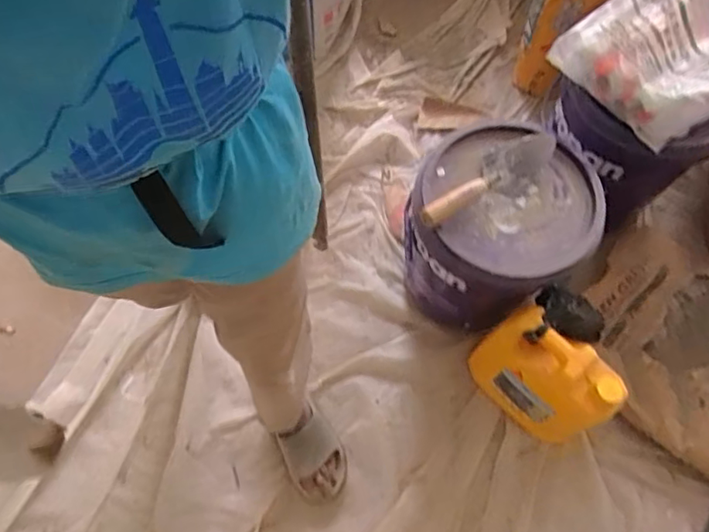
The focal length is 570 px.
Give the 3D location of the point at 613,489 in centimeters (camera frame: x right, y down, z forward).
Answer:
(47.8, 41.6, 109.7)

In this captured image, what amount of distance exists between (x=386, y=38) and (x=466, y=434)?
100.6cm

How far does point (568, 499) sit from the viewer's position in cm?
108.8

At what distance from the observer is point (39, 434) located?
582 mm

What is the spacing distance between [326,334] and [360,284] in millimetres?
136

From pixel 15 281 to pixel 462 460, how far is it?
1.04m

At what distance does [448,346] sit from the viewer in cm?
119.9

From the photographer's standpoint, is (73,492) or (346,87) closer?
(73,492)

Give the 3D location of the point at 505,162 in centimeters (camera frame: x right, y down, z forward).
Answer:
(25.3, -17.4, 98.1)

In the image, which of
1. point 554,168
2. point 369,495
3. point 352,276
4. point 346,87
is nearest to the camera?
point 554,168

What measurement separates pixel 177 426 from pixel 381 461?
0.42 meters

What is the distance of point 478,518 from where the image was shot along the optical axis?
3.573 ft

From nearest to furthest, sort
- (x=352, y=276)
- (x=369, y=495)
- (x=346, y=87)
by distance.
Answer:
(x=369, y=495) < (x=352, y=276) < (x=346, y=87)

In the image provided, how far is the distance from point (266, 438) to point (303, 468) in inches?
4.11

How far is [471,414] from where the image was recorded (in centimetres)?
115.6

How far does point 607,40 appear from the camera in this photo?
3.206 feet

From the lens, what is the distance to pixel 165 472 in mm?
1089

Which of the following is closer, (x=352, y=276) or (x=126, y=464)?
(x=126, y=464)

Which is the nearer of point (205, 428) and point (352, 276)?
point (205, 428)

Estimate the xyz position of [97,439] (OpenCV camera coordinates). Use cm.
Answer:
(-52.6, 35.5, 111.7)

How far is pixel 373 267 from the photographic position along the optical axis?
1280 millimetres

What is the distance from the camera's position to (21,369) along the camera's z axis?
1.17m

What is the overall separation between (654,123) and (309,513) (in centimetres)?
91.4
